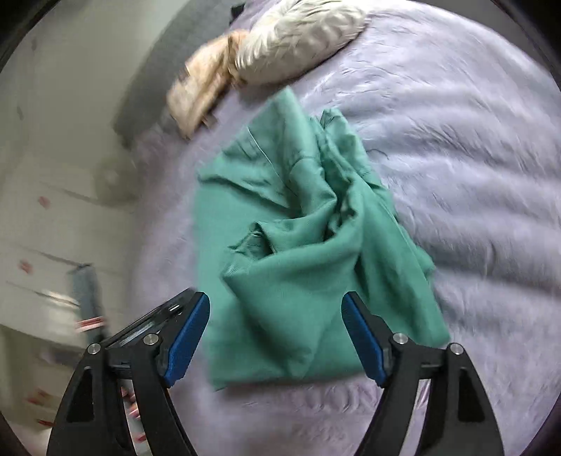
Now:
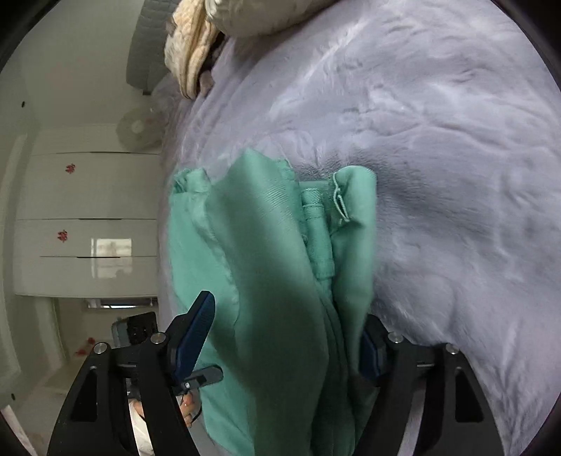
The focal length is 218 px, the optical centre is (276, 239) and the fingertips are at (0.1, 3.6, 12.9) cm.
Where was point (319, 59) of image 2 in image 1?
[312, 89]
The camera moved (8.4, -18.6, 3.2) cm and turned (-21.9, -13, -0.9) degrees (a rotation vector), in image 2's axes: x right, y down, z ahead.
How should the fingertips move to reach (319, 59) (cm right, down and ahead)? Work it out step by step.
Same point in image 1: (312, 89)
Lens distortion: too large to triangulate
Depth ≈ 13.0 cm
Right of the camera ≈ 3.6 cm
Down from the camera ≈ -14.8 cm
Offset = (right, down, depth) - fingertips = (3.6, -14.8, 13.0) - (0.1, 3.6, 12.9) = (3.5, -18.4, 0.1) cm
Between the fingers? no
